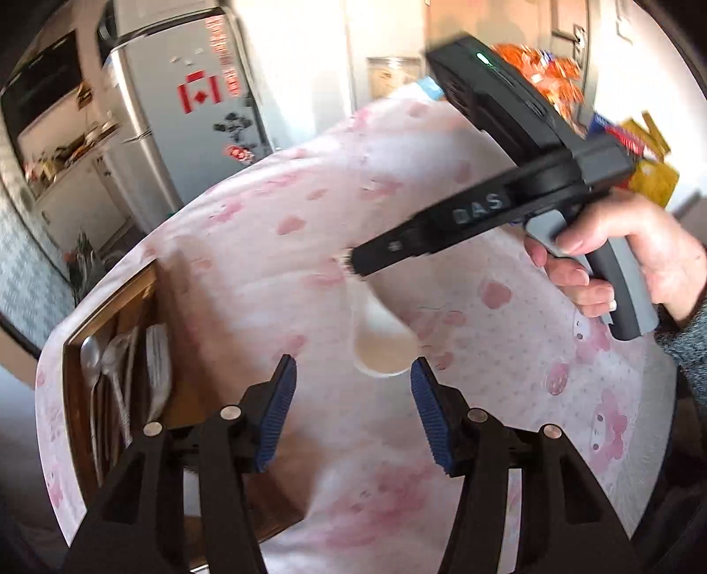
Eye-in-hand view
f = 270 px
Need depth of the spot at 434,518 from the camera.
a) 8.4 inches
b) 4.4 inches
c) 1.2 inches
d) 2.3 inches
b

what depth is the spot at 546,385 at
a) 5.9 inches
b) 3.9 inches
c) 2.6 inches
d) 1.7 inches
a

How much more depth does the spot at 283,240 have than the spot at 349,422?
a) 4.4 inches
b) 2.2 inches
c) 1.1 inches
a

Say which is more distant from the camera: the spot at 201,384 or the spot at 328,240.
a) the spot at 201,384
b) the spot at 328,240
b

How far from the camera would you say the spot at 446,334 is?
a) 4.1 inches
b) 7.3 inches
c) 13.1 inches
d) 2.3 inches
b

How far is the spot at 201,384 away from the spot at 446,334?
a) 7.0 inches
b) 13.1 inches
a

